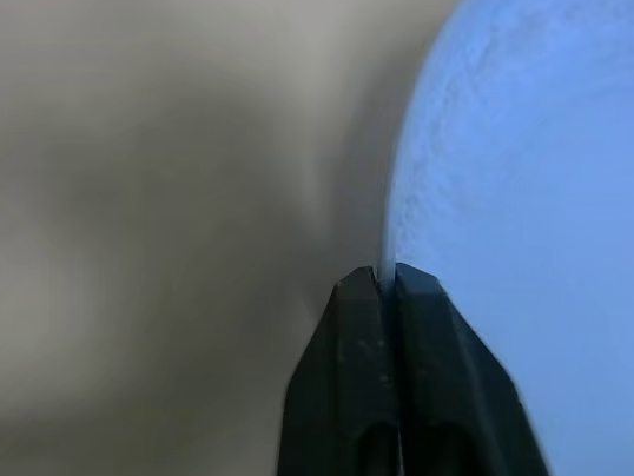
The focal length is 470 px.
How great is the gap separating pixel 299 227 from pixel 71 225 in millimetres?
51

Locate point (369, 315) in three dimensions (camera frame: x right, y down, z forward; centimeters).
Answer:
(0.8, 1.2, 7.3)

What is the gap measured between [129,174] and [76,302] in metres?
0.030

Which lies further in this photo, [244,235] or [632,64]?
[632,64]

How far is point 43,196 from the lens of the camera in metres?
0.094

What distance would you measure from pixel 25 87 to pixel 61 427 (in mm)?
68

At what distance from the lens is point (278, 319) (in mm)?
109

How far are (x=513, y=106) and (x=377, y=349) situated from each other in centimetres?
8.9

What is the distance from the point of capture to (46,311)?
3.50 inches

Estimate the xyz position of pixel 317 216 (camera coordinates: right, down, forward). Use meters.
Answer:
(0.000, -0.006, 0.123)

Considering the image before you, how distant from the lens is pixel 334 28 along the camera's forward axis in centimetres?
14.0

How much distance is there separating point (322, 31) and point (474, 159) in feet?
0.198

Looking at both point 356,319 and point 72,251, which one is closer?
point 356,319

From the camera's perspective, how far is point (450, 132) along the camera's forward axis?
11.5 cm

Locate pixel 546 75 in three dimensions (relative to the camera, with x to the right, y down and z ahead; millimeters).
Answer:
(65, -46, 127)

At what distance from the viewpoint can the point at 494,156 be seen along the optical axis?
12.1cm

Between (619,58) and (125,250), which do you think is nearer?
(125,250)

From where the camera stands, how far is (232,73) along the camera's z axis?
12.4 cm

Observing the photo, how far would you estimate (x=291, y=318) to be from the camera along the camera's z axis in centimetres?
11.1

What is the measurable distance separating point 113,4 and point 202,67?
2.4 cm

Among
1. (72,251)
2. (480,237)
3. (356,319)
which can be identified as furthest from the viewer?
(480,237)

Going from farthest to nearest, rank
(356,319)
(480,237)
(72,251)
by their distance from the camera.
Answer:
(480,237) > (72,251) > (356,319)

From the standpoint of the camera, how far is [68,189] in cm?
9.7
